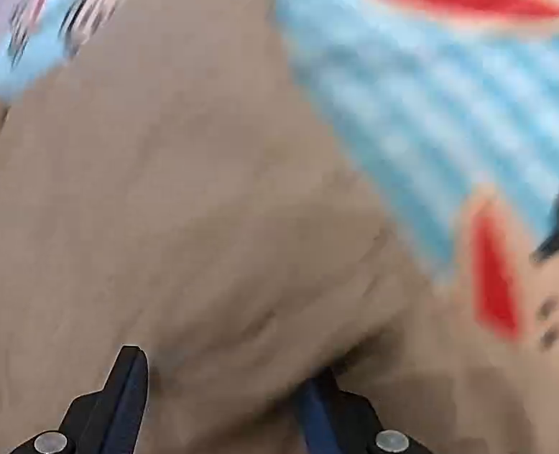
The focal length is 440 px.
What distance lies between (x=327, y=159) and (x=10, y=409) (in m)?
0.199

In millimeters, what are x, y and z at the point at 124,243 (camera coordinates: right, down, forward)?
(-58, 6, 158)

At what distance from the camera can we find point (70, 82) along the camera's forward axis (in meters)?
0.203

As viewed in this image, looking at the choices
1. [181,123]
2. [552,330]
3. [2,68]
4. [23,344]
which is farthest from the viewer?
[2,68]

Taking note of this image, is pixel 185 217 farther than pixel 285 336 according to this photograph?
Yes

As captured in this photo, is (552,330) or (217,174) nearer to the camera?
(552,330)

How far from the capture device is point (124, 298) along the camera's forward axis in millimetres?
154

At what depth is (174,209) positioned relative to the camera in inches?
5.81

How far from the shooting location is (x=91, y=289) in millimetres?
165

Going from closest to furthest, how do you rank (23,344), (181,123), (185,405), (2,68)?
(185,405) → (181,123) → (23,344) → (2,68)

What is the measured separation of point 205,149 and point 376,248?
6.7 cm

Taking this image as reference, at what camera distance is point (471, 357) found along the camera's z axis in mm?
114

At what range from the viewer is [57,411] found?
6.45 inches

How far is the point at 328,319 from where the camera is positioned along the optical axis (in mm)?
119

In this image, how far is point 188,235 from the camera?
142mm

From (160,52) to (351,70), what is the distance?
0.257 ft

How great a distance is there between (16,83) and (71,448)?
1.109ft

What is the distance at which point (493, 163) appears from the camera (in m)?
0.126

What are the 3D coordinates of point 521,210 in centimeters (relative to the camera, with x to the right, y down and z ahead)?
(7.4, -0.6, 12.0)

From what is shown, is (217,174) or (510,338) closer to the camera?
(510,338)

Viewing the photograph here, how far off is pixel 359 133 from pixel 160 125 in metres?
0.074

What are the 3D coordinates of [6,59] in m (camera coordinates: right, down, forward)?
(-0.247, -0.161, 0.331)

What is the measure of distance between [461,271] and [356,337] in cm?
4.2
